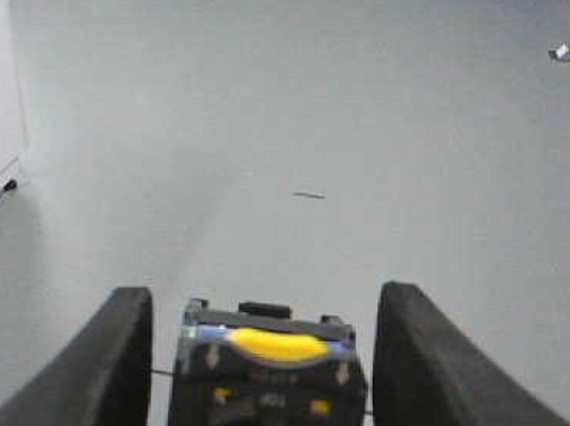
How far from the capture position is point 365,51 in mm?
3082

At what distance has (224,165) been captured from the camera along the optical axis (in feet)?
7.36

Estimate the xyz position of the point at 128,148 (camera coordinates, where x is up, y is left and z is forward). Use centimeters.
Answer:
(19.8, 48.0, 231.9)

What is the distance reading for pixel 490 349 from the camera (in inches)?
63.92

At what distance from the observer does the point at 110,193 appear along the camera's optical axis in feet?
6.87

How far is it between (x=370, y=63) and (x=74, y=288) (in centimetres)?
165.4

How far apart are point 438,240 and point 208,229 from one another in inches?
22.92

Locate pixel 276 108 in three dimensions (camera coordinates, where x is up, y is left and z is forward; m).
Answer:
(0.359, 0.029, 2.592)

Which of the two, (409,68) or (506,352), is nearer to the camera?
(506,352)

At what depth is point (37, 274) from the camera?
5.860 ft

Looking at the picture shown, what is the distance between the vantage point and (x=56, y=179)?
7.057 feet

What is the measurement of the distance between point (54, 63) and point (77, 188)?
0.99m

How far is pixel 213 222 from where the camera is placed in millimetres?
1992

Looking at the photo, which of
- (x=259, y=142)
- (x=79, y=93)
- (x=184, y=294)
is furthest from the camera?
(x=79, y=93)

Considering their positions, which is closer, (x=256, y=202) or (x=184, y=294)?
(x=184, y=294)

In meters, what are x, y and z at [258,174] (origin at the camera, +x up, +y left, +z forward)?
(0.111, 0.079, 2.206)

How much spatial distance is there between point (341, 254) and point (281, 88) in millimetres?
1033

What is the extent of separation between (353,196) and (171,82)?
0.98 m

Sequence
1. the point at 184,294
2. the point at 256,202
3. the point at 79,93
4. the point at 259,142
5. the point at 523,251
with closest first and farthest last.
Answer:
the point at 184,294 → the point at 523,251 → the point at 256,202 → the point at 259,142 → the point at 79,93

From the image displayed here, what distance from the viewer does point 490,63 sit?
2999mm

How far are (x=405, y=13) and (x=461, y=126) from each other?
1.21m

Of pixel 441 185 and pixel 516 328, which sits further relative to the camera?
pixel 441 185

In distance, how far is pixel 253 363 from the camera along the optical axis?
10.8cm
